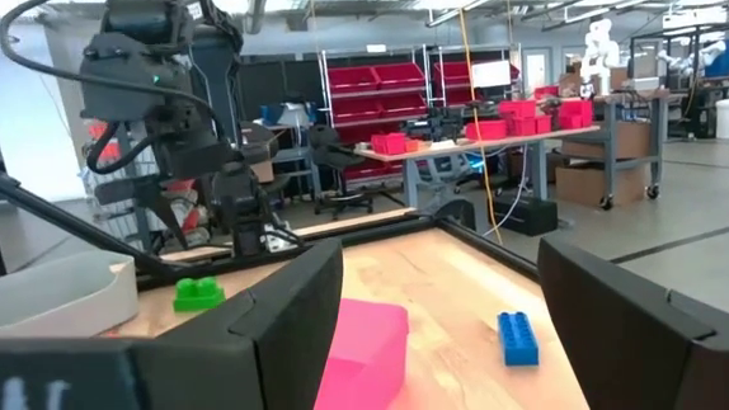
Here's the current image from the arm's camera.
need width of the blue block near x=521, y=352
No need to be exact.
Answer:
Roughly 3 centimetres.
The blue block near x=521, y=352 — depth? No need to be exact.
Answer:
Roughly 39 centimetres.
